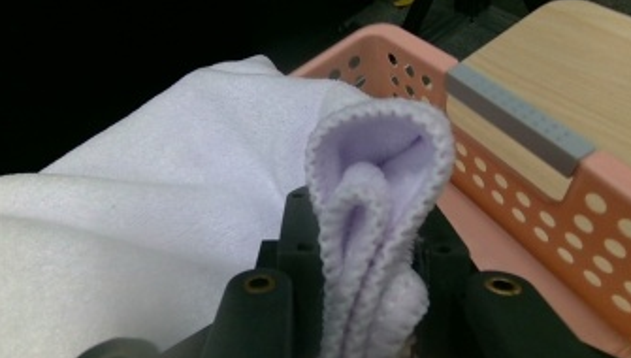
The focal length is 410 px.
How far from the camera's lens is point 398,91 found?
0.27 metres

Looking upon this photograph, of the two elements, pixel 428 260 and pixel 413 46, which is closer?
pixel 428 260

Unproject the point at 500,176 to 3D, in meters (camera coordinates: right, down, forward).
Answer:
(0.099, -0.001, 0.218)

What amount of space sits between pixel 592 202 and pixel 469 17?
4.502 feet

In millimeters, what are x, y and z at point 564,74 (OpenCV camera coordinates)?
(181, -76, 297)

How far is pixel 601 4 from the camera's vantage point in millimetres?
1225

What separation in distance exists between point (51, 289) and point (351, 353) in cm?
8.6

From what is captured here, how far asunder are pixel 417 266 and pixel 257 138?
0.10m

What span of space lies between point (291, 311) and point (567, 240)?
180 millimetres

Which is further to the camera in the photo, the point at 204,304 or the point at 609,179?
the point at 609,179

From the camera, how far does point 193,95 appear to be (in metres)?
0.18

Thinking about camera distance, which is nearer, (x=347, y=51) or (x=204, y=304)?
(x=204, y=304)

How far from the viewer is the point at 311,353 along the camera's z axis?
0.254ft

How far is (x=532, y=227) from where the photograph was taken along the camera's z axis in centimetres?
21.5

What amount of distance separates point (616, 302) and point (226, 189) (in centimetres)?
18.3

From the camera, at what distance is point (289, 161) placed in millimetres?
162

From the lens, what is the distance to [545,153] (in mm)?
179

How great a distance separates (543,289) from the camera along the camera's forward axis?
0.21 meters

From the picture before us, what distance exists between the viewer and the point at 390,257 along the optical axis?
75 mm

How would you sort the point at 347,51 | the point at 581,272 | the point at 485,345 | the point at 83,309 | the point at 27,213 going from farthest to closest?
1. the point at 347,51
2. the point at 581,272
3. the point at 27,213
4. the point at 83,309
5. the point at 485,345

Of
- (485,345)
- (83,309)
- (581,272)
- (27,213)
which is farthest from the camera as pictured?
(581,272)

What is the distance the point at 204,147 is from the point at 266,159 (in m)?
0.03

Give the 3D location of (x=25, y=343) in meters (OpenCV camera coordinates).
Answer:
(-0.073, 0.042, 0.102)
